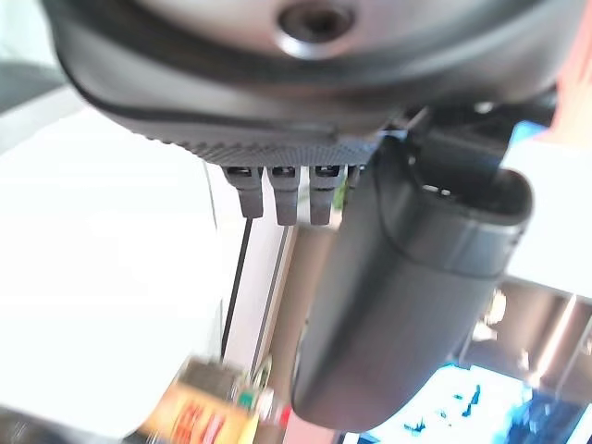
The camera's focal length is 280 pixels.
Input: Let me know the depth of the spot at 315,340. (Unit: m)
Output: 0.079 m
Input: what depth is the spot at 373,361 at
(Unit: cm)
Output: 7.0 cm
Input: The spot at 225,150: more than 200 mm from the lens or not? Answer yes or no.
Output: no
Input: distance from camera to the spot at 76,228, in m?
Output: 0.266 m
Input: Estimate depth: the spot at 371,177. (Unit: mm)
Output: 61 mm
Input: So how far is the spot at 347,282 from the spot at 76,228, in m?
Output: 0.306 m
